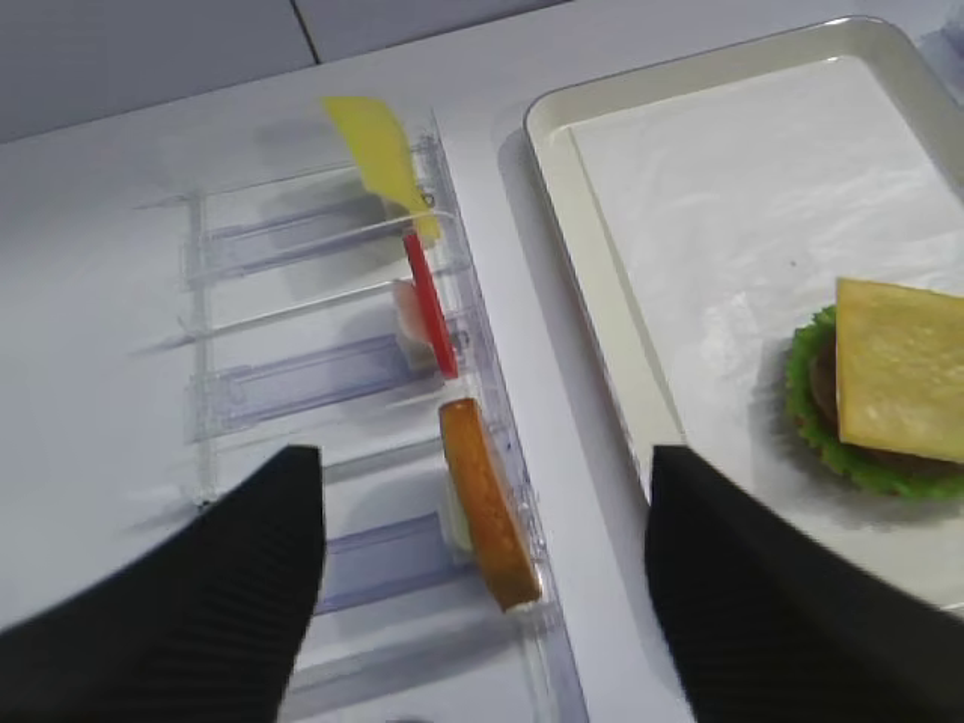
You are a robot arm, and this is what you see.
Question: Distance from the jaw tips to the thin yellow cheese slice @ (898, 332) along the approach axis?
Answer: 9.0 inches more.

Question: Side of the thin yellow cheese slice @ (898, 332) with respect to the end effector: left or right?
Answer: It's right for the thin yellow cheese slice @ (898, 332).

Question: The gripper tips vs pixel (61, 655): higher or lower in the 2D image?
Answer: In the 2D image, the gripper tips appear higher than pixel (61, 655).

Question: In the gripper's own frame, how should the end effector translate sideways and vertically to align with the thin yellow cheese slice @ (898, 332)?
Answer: The in-plane displacement from the gripper axis to the thin yellow cheese slice @ (898, 332) amounts to 7.9 inches to the right and 2.5 inches down.

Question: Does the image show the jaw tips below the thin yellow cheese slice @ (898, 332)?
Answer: Yes.

